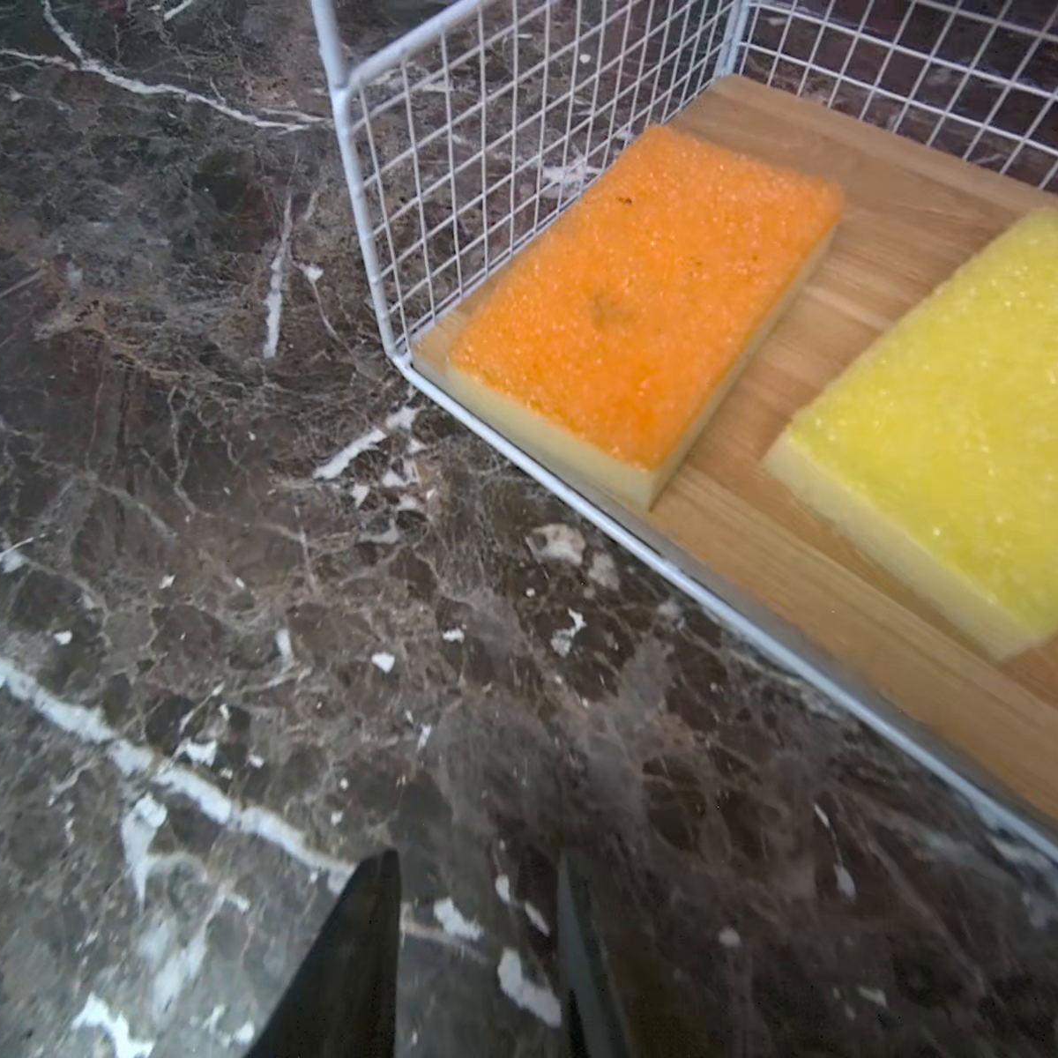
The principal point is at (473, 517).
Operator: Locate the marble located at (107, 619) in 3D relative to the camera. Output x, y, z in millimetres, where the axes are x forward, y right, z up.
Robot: (174, -107, -20)
